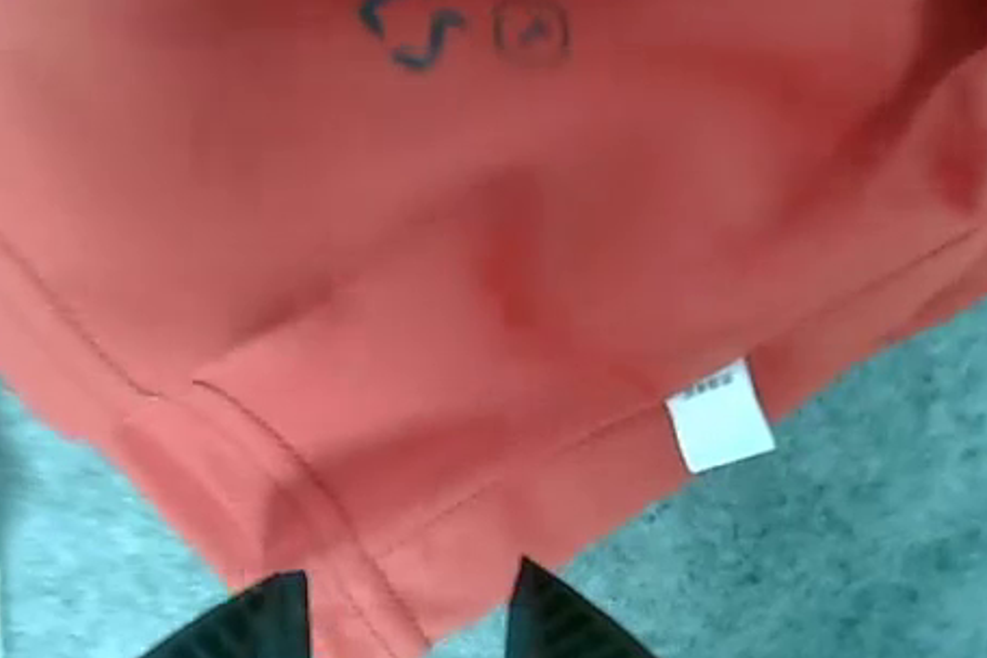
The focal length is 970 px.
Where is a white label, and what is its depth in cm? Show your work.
Position in the image: (719, 412)
Edges: (675, 436), (760, 404)
Apparent size = √((760 - 675)² + (436 - 404)²) = 91 px
True size ≈ 1.6 cm
Distance = focal length × true size / apparent size = 970 × 1.6 / 91 = 17.1 cm
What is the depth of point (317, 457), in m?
0.179
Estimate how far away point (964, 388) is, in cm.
17.9
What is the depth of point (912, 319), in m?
0.172
